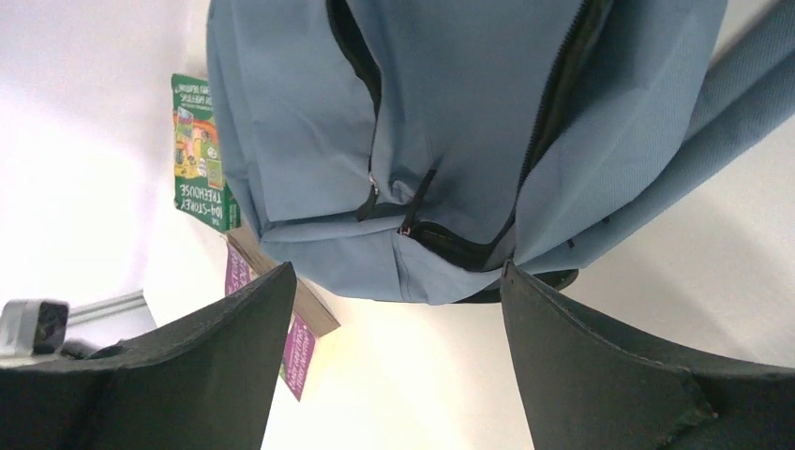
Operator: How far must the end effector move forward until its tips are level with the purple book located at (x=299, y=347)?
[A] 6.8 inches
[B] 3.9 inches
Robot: [B] 3.9 inches
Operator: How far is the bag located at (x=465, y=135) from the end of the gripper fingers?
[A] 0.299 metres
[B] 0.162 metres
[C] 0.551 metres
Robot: [B] 0.162 metres
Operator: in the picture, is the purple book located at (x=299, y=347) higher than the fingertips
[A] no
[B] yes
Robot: [A] no
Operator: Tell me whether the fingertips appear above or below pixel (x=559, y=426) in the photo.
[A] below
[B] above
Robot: [B] above
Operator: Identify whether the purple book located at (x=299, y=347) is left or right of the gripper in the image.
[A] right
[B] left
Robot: [B] left
